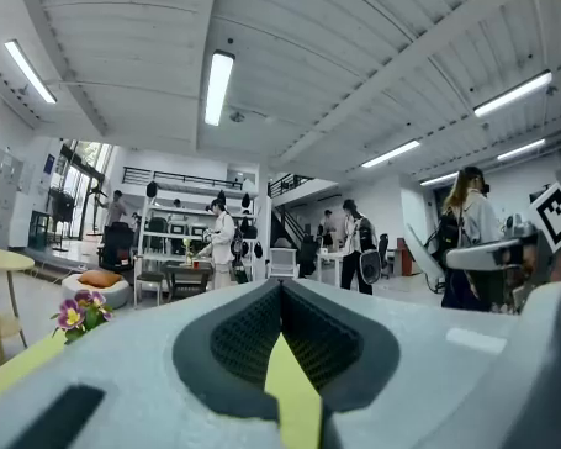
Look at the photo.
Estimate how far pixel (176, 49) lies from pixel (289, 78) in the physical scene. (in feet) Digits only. 4.5
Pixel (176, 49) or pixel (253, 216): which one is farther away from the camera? pixel (253, 216)
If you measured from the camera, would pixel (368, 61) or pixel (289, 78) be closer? pixel (368, 61)
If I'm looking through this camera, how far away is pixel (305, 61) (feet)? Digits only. 5.1
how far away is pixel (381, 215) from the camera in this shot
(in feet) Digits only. 15.5
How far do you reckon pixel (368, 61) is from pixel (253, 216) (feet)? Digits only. 9.7
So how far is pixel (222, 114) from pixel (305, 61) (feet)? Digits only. 5.1
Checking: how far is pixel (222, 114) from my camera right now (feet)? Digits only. 8.3
